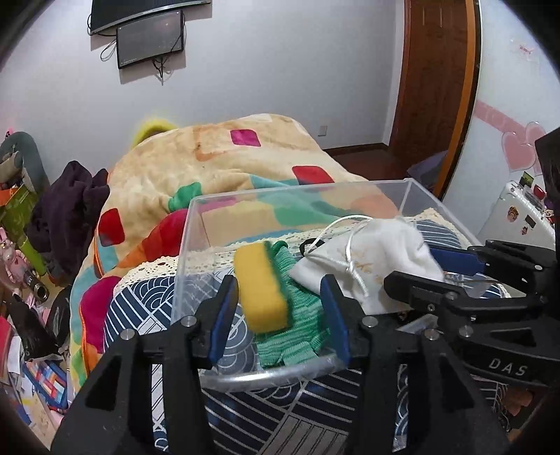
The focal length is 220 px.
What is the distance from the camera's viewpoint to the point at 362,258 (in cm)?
13.3

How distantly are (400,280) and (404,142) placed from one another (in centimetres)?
219.3

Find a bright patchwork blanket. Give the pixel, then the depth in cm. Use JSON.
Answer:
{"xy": [217, 165], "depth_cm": 50.4}

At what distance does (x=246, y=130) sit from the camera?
62.9 centimetres

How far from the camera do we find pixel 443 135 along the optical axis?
1.315 metres

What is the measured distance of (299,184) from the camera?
0.489 meters

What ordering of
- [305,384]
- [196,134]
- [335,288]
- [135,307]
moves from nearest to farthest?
[335,288], [305,384], [135,307], [196,134]

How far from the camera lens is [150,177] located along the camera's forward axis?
1.577 feet

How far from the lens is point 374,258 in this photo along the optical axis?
0.424 ft

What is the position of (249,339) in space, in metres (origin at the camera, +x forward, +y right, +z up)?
(0.158, -0.025, -0.093)

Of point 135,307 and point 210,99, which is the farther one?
point 210,99

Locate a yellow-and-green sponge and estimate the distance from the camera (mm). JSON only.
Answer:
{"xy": [261, 287], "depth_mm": 131}

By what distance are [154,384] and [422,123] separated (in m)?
2.218

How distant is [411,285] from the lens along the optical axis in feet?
0.347

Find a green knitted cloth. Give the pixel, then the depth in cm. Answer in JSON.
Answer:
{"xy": [298, 326], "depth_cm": 14.0}

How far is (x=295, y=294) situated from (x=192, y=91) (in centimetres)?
135.8

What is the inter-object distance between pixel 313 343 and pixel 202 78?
140.3 centimetres

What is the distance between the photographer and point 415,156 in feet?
5.585

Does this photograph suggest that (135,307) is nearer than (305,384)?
No

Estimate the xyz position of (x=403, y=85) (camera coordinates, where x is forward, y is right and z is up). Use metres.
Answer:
(1.481, 1.172, 1.348)
